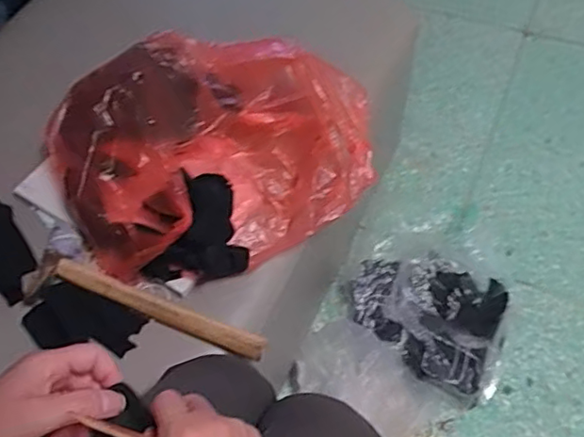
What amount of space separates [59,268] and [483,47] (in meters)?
1.124

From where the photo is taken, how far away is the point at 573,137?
125.2 centimetres

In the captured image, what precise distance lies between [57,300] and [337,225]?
59.8 cm

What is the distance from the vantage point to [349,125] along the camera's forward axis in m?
0.744

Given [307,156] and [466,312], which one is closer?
[307,156]

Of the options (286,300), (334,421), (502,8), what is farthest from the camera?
(502,8)

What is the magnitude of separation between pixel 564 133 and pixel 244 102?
0.807 metres

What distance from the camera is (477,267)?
3.287 ft

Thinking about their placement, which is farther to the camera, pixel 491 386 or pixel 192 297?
pixel 491 386

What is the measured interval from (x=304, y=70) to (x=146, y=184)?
0.250 m

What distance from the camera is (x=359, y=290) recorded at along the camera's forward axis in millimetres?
990

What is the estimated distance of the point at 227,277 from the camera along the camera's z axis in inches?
28.02

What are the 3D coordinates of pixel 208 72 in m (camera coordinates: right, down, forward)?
(-0.114, -0.201, 0.813)

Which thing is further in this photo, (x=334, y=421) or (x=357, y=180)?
(x=357, y=180)

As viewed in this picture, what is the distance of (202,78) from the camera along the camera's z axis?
0.820 meters

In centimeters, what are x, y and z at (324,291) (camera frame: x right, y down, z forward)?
(5.9, 13.1, 106.9)

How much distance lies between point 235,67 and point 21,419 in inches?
21.97

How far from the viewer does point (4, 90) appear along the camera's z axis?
0.968 meters

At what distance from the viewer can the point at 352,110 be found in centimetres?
73.8

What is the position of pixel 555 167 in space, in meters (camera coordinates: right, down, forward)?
(0.538, -0.105, 1.214)

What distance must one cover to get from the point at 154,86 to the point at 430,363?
1.914 feet

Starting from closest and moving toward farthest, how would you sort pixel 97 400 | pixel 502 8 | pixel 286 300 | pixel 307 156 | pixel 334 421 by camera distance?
pixel 97 400
pixel 334 421
pixel 307 156
pixel 286 300
pixel 502 8

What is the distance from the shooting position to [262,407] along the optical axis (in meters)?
0.580
